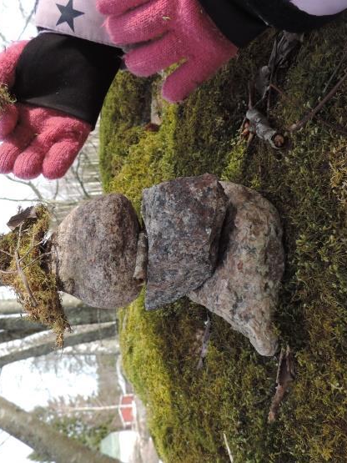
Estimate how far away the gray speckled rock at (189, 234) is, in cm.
24.6
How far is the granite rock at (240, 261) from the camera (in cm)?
25.2
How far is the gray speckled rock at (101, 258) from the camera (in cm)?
26.2
